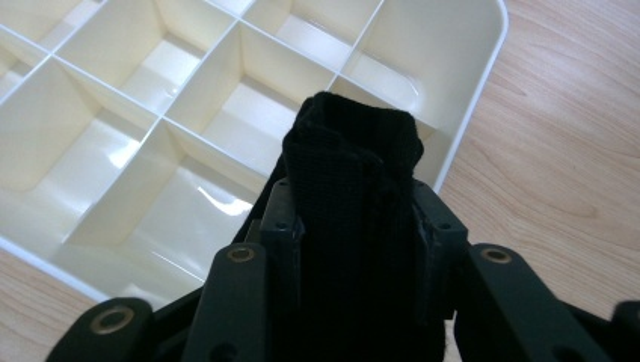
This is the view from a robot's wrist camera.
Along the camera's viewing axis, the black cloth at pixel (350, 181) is 8 cm out.
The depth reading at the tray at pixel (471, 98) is 14 cm.
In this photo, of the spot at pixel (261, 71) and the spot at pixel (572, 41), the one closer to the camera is the spot at pixel (261, 71).
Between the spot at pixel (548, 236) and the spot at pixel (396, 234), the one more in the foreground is the spot at pixel (396, 234).
